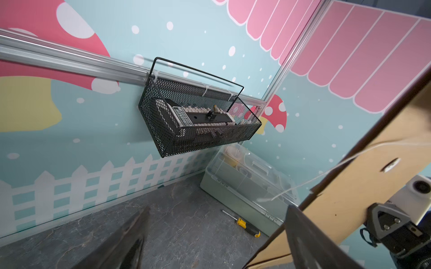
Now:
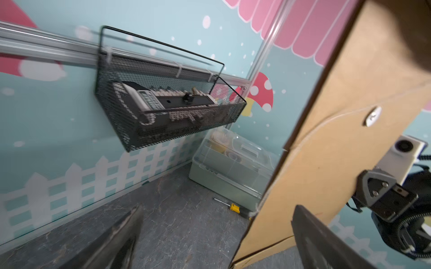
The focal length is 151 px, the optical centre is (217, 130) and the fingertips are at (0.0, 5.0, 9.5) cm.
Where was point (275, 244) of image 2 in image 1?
[281, 256]
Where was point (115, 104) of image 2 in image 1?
[155, 116]
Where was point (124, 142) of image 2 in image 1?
[160, 150]
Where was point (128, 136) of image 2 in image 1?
[163, 144]
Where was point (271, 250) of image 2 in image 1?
[279, 261]
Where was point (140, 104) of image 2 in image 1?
[175, 119]
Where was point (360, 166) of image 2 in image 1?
[372, 200]
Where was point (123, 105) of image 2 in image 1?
[162, 118]
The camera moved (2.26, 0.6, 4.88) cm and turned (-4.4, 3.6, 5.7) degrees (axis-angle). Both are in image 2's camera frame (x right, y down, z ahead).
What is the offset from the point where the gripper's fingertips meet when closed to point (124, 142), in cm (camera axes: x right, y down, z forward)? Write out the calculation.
In image 1: (160, 150)
Lens distortion: small
Corrected for the turn = (160, 150) rotated by (4.4, -3.6, -5.7) degrees = (151, 145)
Shift in x = 151 - 124 = 27 px
Pixels from centre = 151 - 217 = -66 px
Depth = (focal length * move right - pixels from centre * move ahead) / shift = (151 * 2.26 - (-66) * 4.88) / 27 = (341.26 - (-322.08)) / 27 = 663.34 / 27 = 24.6 cm
Right of the camera = (x - centre x) * depth / focal length = (124 - 217) * 24.6 / 151 = -15.2 cm
Down from the camera = (y - centre y) * depth / focal length = (142 - 130) * 24.6 / 151 = 2.0 cm
Offset = (right, down, depth) - fingertips = (-15.2, 2.0, 24.6) - (0.0, 5.0, 9.5) = (-15.2, -3.0, 15.1) cm
Between the fingers? no
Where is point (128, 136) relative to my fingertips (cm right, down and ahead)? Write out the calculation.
In image 1: (163, 144)
Lens distortion: small
Corrected for the turn = (163, 144) rotated by (4.4, -3.6, -5.7) degrees = (154, 138)
Shift in x = 154 - 128 = 26 px
Pixels from centre = 154 - 217 = -63 px
Depth = (focal length * move right - pixels from centre * move ahead) / shift = (151 * 2.26 - (-63) * 4.88) / 26 = (341.26 - (-307.44)) / 26 = 648.7 / 26 = 25.0 cm
Right of the camera = (x - centre x) * depth / focal length = (128 - 217) * 25.0 / 151 = -14.7 cm
Down from the camera = (y - centre y) * depth / focal length = (136 - 130) * 25.0 / 151 = 1.0 cm
Offset = (right, down, depth) - fingertips = (-14.7, 1.0, 25.0) - (0.0, 5.0, 9.5) = (-14.7, -4.0, 15.5) cm
Between the fingers? no
